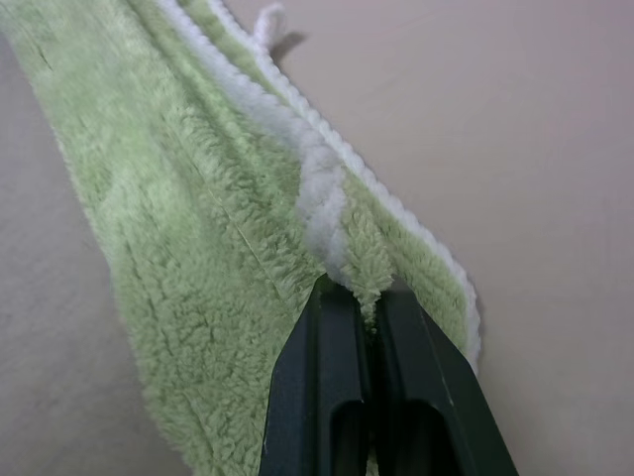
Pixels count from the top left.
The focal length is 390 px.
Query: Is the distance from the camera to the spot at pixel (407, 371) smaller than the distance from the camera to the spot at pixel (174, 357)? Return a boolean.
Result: True
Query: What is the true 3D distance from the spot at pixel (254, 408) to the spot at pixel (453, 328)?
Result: 54 mm
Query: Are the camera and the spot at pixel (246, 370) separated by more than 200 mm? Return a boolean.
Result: False
